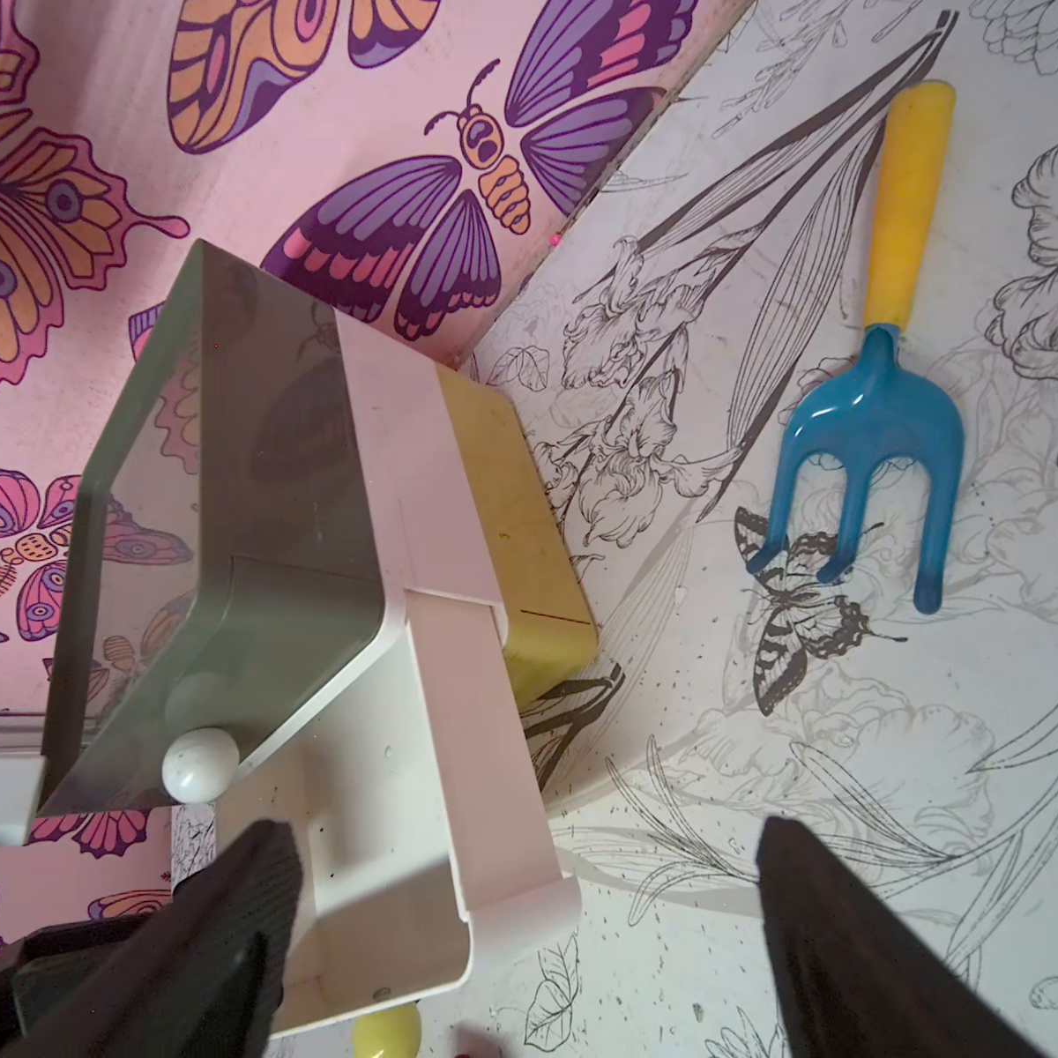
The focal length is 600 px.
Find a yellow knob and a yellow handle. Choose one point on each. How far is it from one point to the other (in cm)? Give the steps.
Yellow knob: pixel (383, 1023), depth ≈ 24.5 cm
Yellow handle: pixel (918, 122), depth ≈ 25.6 cm
Difference across the image ≈ 42.0 cm
Depth difference = 25.6 - 24.5 = 1.1 cm
Total distance = √(difference across the image² + depth difference²) = √(42.0² + 1.1²) = 42.0 cm
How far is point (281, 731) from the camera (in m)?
0.283
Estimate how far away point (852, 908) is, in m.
0.073
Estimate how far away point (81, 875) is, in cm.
69.3
